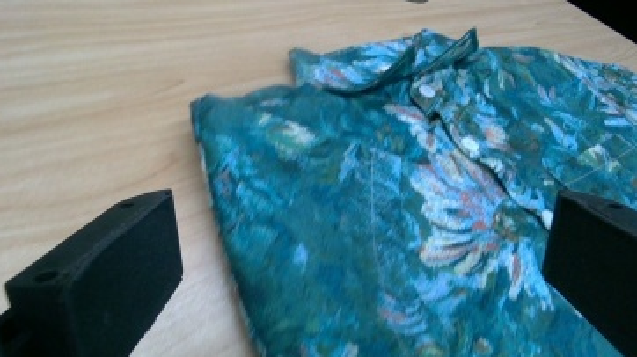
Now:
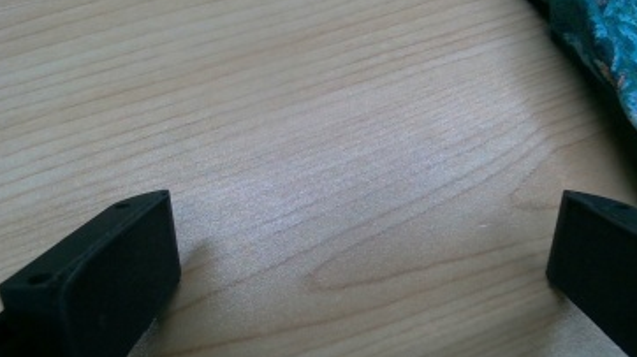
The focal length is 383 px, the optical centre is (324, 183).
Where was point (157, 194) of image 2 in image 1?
on the gripper
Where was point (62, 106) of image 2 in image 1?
out of view
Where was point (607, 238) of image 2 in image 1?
on the gripper
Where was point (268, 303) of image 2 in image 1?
out of view
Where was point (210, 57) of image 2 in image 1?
out of view
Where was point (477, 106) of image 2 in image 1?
out of view
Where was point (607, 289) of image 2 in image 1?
on the gripper
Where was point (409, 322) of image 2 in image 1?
out of view
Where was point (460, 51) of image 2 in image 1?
out of view
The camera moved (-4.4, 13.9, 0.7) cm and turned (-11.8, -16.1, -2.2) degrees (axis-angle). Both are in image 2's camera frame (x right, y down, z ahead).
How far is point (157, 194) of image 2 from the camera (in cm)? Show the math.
In image 1: it moves with the camera, so can't triangulate
Estimated depth: about 8.2 cm
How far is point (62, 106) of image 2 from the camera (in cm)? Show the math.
In image 1: out of view, so can't triangulate
Estimated depth: about 11.9 cm
